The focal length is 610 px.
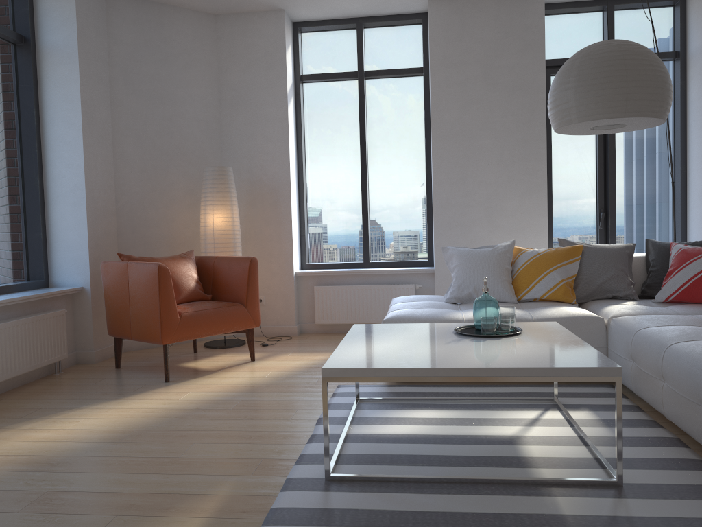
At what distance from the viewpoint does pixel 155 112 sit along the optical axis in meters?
5.29

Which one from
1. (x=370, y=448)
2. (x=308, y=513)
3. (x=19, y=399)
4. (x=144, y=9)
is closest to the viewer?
(x=308, y=513)

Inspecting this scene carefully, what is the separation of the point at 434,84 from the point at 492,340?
129 inches

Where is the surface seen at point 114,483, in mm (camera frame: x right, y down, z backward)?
(-931, 863, -2389)

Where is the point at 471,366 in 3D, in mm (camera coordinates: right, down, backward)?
(448, 382, -2250)

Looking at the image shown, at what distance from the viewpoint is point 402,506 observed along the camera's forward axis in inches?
82.2

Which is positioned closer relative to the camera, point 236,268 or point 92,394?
point 92,394

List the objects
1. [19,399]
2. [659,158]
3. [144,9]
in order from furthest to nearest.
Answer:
1. [659,158]
2. [144,9]
3. [19,399]

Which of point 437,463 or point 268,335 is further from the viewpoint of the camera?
point 268,335

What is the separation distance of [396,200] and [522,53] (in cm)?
174

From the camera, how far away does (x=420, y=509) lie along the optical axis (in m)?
2.06

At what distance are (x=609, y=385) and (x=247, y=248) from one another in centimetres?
339

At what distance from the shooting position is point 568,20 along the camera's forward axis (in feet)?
18.7

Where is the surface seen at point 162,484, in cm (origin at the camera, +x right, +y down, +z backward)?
(-74, 86, -237)

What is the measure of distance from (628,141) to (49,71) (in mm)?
5028

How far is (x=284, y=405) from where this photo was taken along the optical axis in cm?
339

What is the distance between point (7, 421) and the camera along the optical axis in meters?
3.26

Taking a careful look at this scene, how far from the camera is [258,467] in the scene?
2505 mm

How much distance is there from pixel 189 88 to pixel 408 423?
12.6 feet

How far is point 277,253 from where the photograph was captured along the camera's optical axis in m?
5.68

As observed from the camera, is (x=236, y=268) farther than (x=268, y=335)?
No

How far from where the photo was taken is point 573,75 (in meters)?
3.01

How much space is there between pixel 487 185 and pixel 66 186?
11.4ft
